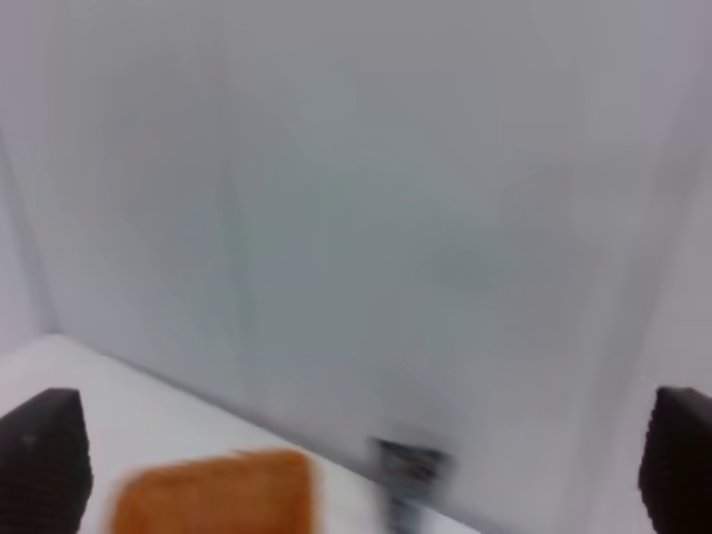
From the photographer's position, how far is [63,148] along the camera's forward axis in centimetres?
63.3

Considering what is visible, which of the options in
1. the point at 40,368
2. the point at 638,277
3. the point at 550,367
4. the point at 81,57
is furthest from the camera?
the point at 40,368

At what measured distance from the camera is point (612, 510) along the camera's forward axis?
481 mm

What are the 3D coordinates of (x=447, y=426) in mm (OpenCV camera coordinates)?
(75, 123, 532)

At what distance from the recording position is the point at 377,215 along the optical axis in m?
0.46

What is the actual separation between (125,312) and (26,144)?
0.641ft

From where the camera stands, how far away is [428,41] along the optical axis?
372 millimetres

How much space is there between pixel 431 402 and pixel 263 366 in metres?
0.18

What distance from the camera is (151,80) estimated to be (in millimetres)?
517

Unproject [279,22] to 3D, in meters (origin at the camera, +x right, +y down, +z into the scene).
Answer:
(-0.046, -0.155, 0.421)

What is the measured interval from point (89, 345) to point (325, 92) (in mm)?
544

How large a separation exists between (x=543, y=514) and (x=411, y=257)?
0.766 feet

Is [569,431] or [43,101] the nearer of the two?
[569,431]

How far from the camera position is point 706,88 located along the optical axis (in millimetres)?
309

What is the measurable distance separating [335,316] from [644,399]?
0.765 feet

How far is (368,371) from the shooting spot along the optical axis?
0.55m

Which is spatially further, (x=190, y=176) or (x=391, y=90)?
(x=190, y=176)

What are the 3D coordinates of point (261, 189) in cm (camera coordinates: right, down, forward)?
(-7.0, -6.2, 51.0)

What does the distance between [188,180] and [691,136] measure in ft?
1.24

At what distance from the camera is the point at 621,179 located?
0.35 m

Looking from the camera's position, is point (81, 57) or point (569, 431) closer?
point (569, 431)

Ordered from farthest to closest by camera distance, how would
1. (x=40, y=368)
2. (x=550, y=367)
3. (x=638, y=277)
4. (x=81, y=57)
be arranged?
1. (x=40, y=368)
2. (x=81, y=57)
3. (x=550, y=367)
4. (x=638, y=277)

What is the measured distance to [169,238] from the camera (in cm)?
61.4
